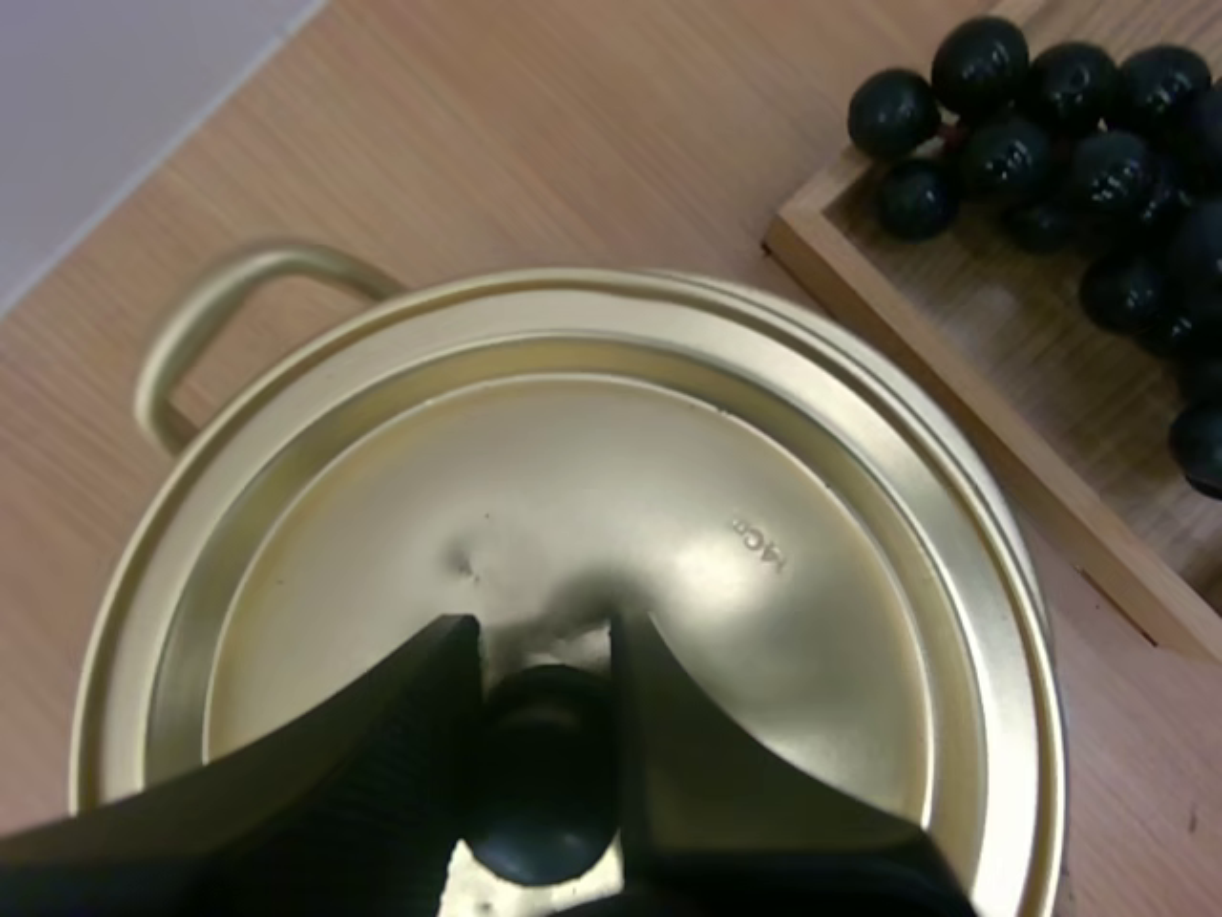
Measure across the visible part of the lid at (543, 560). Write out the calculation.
Physical size ≈ 16.3 cm
Edges: (149, 513), (1042, 621)
Size in the image = √((1042 − 149)² + (621 − 513)²) = 900 px
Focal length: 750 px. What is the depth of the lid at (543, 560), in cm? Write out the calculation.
Distance from the camera = focal length × physical size / size in the image = 750 × 16.3 / 900 = 13.6 cm
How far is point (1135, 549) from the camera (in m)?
0.18
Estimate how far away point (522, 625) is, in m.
0.14
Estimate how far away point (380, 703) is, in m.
0.09
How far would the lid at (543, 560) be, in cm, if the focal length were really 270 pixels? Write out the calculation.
Distance from the camera = focal length × physical size / size in the image = 270 × 16.3 / 900 = 4.9 cm
